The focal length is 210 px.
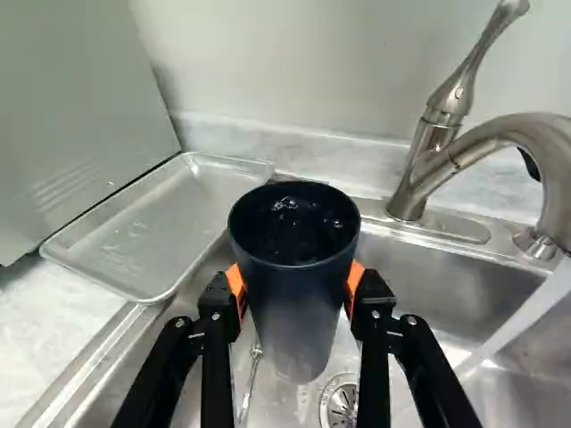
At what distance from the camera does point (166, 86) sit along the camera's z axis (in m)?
0.47

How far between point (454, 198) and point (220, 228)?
1.378ft

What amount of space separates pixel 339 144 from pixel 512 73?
256mm

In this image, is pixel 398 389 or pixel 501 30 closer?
pixel 501 30

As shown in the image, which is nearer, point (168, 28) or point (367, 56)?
point (367, 56)

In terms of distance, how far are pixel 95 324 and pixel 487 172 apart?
0.59m

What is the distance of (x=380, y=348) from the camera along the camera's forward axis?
104 mm

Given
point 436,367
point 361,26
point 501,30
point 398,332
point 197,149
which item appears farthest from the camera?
point 197,149

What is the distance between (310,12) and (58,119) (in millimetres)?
387

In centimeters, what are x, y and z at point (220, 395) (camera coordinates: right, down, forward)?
(-2.9, 7.0, 8.6)

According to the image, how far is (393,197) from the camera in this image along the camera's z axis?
0.34m

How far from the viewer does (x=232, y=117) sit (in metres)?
0.46

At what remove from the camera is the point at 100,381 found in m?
0.20

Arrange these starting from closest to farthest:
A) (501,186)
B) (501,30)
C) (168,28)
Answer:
(501,30), (501,186), (168,28)

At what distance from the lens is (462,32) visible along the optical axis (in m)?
0.27

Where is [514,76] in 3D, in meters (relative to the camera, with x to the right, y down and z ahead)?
(0.308, -0.206, 0.283)

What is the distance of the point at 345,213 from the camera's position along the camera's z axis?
0.419 feet

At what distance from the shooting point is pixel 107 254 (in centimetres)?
31.3

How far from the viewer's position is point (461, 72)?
8.71 inches

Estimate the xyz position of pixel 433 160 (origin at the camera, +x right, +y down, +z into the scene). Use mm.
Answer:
(163, -73, 248)

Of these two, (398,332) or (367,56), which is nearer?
(398,332)

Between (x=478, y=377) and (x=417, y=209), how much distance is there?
328 millimetres

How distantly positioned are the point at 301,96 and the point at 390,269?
13.94 inches
